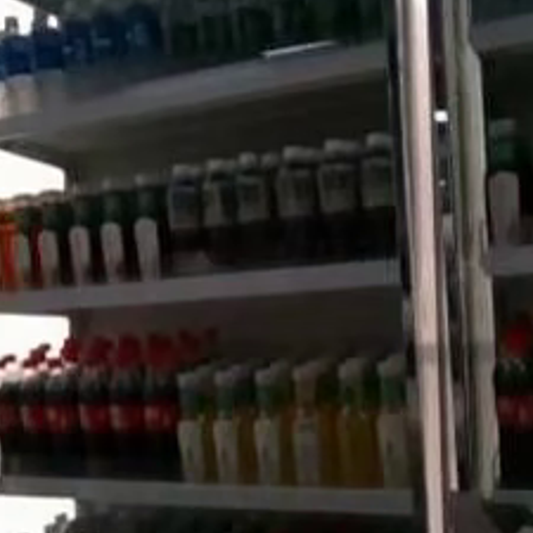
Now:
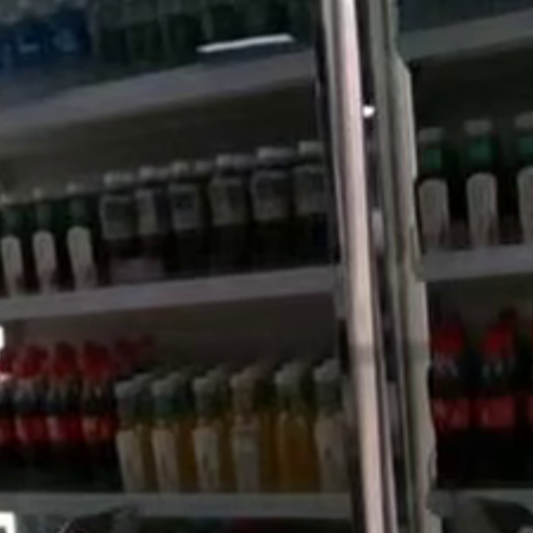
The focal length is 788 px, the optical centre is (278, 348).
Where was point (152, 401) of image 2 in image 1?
[214, 392]
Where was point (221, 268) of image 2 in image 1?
[286, 261]
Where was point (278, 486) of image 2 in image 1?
[339, 481]
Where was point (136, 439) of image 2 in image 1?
[197, 430]
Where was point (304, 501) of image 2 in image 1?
[365, 496]
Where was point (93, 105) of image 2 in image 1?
[163, 98]
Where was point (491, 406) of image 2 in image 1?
out of view
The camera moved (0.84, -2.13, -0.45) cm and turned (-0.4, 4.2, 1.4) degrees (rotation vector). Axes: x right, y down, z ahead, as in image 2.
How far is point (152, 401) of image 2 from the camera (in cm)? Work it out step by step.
Match in image 1: (214, 392)
Lens distortion: small
Corrected for the turn = (214, 392) rotated by (0.4, -4.2, -1.4) degrees = (156, 389)
Disparity in y = 389 − 401 = -12 px
Pixels from centre = 389 − 348 = 41 px
Depth = (focal length × move down − pixels from centre × move ahead) / disparity = (788 × (-2.13) − 41 × (-0.45)) / (-12) = (-1678.44 − (-18.45)) / (-12) = -1659.99 / (-12) = 138.3 cm
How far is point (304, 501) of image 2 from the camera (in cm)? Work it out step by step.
Match in image 1: (365, 496)
Lens distortion: small
Corrected for the turn = (365, 496) rotated by (0.4, -4.2, -1.4) degrees = (310, 488)
Disparity in y = 488 − 501 = -13 px
Pixels from centre = 488 − 348 = 140 px
Depth = (focal length × move down − pixels from centre × move ahead) / disparity = (788 × (-2.13) − 140 × (-0.45)) / (-13) = (-1678.44 − (-63)) / (-13) = -1615.44 / (-13) = 124.3 cm
